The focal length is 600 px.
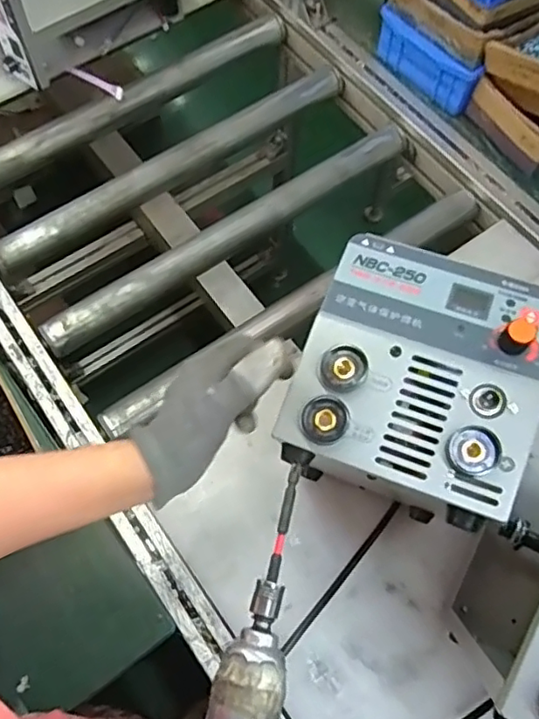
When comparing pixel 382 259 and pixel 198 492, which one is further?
pixel 198 492

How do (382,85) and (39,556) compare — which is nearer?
(39,556)

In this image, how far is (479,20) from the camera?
78.7 cm

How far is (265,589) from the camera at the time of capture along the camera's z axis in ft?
1.179

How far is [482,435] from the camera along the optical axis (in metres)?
0.380

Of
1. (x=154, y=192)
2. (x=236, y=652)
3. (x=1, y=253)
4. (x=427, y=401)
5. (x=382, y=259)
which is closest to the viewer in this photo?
(x=236, y=652)

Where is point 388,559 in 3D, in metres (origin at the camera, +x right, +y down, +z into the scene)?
(0.124, 0.211, 0.622)

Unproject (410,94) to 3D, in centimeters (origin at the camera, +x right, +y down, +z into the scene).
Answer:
(20.2, -38.2, 91.0)

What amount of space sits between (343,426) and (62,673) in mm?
398

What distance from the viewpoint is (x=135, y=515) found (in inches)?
25.15

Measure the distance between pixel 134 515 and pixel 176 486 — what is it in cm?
26.3

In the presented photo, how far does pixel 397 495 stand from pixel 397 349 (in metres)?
0.286

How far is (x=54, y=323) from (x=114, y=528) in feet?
0.917

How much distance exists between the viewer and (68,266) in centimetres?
110.1

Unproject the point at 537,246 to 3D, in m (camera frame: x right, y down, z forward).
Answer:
(0.344, -0.143, 0.805)

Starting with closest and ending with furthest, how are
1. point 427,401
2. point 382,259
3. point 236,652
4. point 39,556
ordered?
point 236,652 < point 427,401 < point 382,259 < point 39,556

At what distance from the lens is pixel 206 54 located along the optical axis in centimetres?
98.0

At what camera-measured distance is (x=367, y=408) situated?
399 millimetres

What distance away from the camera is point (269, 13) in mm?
1006

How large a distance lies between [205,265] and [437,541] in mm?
457

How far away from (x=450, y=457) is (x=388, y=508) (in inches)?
10.94

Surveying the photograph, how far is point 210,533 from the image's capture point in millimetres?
627

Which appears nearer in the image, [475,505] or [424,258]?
[475,505]
